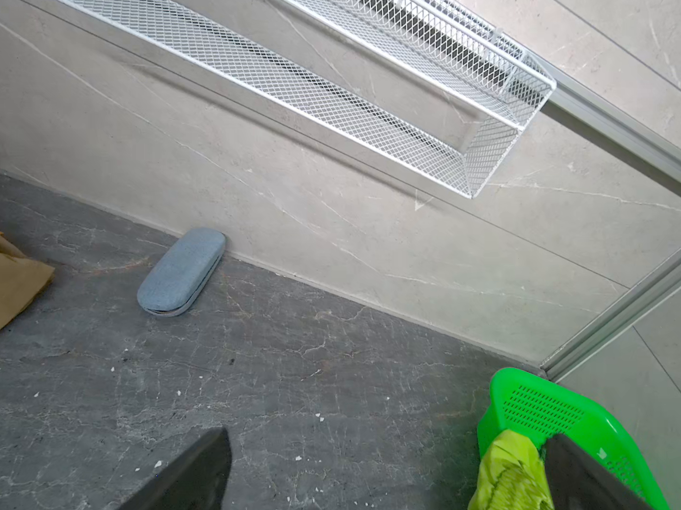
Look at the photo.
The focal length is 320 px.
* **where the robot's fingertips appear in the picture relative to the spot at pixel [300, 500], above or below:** Above.
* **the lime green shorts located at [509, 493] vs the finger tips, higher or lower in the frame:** Lower.
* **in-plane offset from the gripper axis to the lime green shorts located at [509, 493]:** Right: 0.126 meters and down: 0.252 meters.
